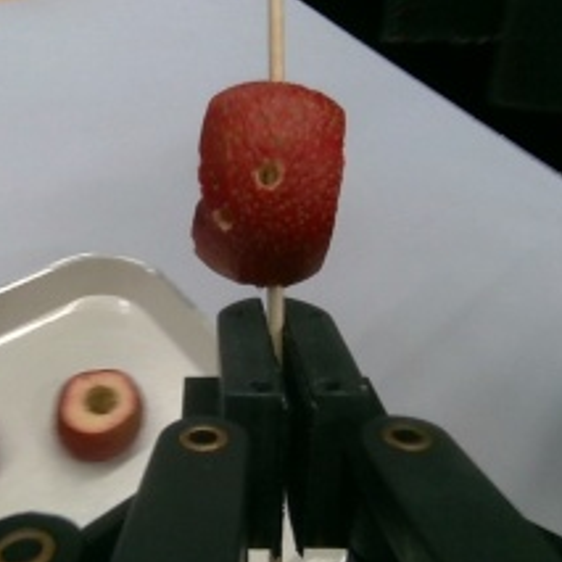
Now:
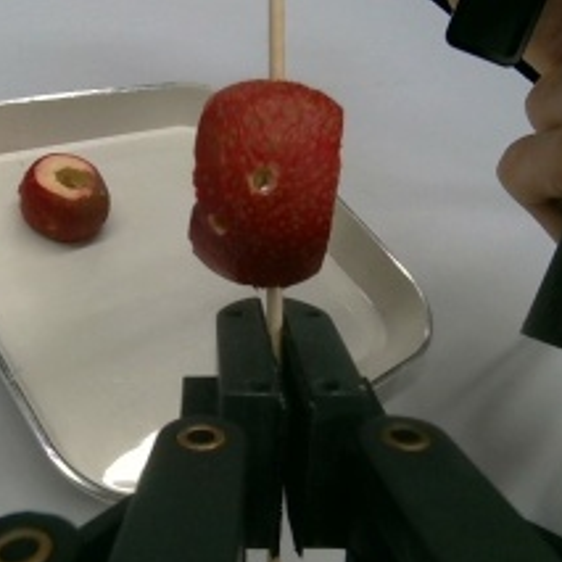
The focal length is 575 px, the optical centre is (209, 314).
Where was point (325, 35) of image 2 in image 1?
hidden
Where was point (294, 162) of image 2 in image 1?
moved
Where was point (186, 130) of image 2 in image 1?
[89, 302]
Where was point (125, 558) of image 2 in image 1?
on the gripper
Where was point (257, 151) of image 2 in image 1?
moved
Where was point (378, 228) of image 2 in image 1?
hidden
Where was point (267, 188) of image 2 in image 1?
moved
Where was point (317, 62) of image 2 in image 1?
hidden
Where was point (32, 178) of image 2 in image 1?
out of view
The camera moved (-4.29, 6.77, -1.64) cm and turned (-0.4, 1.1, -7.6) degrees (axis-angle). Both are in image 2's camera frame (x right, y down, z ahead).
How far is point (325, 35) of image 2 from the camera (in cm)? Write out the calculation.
In image 1: hidden, so can't triangulate
Estimated depth ~ 37.5 cm
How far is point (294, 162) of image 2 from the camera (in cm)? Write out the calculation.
In image 1: it moved, so can't triangulate
Estimated depth ~ 8.0 cm
